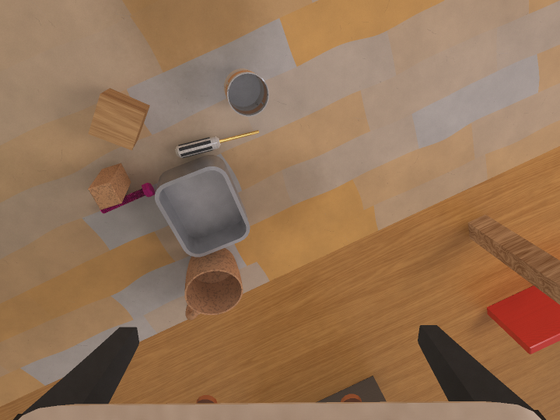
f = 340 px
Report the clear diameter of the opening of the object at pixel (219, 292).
7.1 cm.
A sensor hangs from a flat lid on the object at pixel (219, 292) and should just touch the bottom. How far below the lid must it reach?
6.1 cm.
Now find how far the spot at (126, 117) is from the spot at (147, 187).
9.4 cm.
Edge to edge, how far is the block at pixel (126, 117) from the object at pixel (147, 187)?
5.1 cm.
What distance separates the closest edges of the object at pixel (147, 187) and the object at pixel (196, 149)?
5.0 cm.
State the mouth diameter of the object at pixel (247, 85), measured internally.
4.2 cm.
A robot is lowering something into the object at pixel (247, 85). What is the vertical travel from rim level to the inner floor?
4.9 cm.
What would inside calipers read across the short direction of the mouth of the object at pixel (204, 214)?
7.9 cm.
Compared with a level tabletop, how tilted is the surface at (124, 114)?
0°.
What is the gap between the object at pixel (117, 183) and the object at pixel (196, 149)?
6.6 cm.
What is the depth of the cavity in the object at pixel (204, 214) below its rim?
3.9 cm.
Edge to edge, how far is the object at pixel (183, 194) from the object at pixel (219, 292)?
1.0 cm.
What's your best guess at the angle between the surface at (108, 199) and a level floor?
0°.
